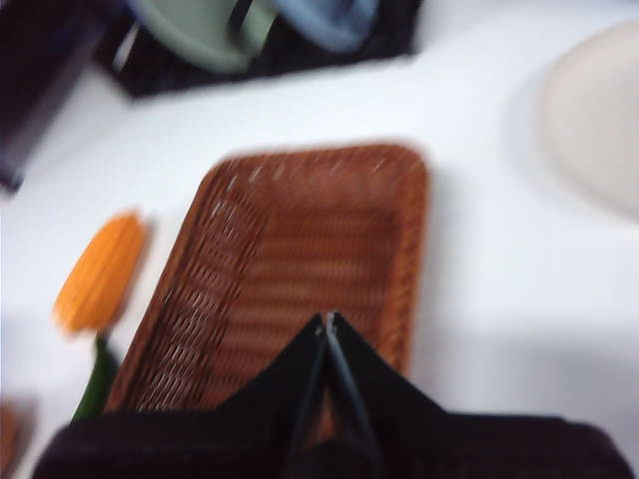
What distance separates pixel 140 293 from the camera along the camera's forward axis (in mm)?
444

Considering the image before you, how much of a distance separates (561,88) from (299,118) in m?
0.263

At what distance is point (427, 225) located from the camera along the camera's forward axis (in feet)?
1.230

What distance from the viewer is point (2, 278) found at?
21.12 inches

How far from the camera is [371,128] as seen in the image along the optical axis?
458mm

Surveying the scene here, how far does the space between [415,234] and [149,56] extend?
504mm

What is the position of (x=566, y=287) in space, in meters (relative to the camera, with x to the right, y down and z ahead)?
(0.163, 0.034, 0.308)

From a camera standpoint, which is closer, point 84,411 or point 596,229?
point 596,229

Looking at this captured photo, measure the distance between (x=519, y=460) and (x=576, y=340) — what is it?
0.275m

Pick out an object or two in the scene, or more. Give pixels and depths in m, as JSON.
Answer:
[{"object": "basket", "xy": [301, 259], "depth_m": 0.382}]

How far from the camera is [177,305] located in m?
0.342

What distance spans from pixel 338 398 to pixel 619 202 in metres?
0.296

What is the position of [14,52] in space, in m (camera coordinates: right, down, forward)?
(-0.445, -0.264, 0.637)

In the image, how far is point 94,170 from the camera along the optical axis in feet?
1.956

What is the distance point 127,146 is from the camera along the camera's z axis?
0.599 metres

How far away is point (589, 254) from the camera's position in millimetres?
314

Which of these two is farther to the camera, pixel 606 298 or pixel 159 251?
pixel 159 251
